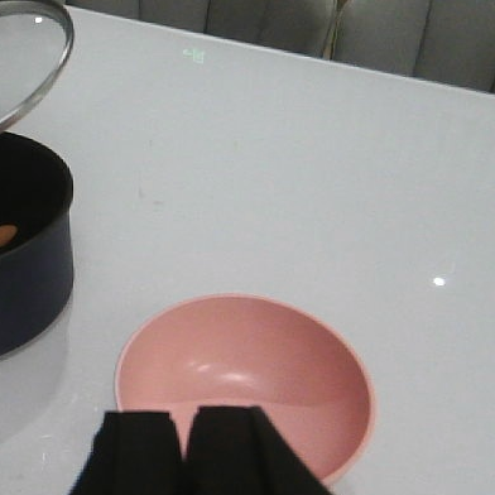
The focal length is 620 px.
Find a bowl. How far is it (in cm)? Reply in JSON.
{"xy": [225, 349], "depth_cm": 39.0}
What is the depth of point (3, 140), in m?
0.46
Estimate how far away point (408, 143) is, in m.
0.65
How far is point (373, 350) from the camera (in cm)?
42.7
